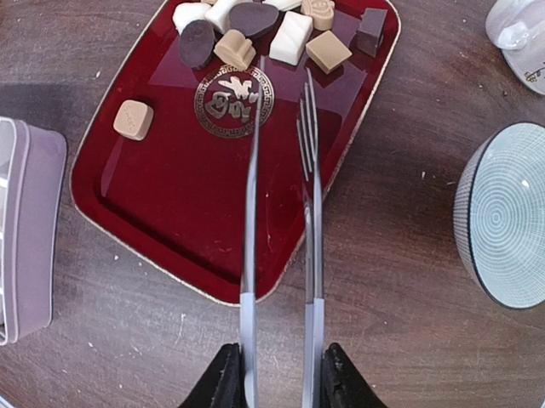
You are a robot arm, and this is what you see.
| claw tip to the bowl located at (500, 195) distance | 185 millimeters |
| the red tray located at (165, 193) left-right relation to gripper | left |
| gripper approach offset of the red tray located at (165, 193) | 112 millimeters |
